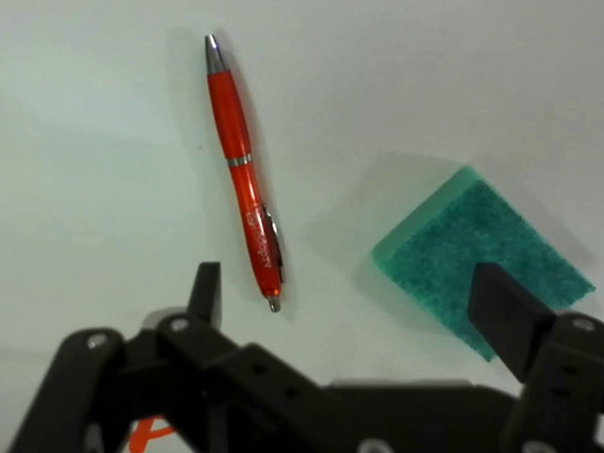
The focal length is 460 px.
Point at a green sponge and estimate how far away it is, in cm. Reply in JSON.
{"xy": [455, 252], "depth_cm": 21.6}
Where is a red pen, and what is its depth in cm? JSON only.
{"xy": [242, 182], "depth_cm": 22.0}
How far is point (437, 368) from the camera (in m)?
0.268
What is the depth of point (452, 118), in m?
0.207
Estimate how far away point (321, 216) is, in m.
0.234
